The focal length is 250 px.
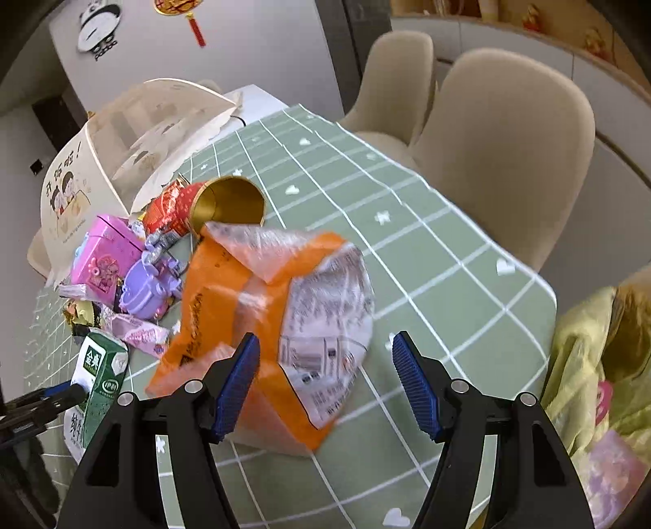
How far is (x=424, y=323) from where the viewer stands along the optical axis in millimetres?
148

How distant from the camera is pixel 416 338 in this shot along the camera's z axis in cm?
14.4

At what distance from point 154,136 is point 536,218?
0.900 meters

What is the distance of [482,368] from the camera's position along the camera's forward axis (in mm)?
120

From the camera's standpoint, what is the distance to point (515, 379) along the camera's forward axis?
4.22 inches

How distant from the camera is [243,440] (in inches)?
4.60

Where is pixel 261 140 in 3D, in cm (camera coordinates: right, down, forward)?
(-10.4, -21.5, 35.5)

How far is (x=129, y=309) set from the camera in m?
0.177

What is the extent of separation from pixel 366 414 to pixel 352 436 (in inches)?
0.61

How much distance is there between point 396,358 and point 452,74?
63.6 centimetres

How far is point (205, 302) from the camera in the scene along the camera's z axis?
117 mm

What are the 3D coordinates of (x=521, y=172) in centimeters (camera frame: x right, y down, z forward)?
(39.5, -20.6, 36.3)

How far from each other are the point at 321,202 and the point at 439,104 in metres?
0.515

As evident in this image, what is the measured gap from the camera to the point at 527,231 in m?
0.393

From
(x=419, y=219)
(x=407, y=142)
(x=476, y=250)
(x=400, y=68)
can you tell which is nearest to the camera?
(x=476, y=250)

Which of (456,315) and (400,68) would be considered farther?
(400,68)

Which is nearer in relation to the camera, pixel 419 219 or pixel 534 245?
pixel 419 219

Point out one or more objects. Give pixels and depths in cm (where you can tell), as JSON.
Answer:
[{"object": "yellow-green trash bag", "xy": [590, 366]}, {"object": "red can", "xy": [212, 208], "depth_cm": 18.7}]
